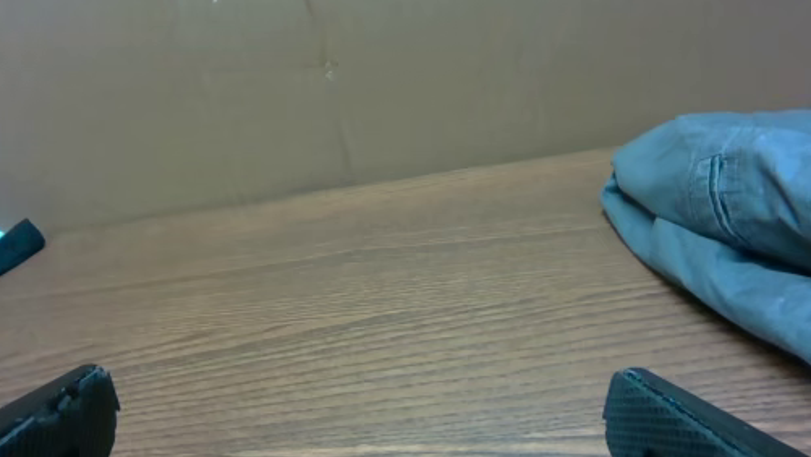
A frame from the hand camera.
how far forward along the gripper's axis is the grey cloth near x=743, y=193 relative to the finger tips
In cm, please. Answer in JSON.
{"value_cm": 22.1}

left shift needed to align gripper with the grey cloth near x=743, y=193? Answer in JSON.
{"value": false}

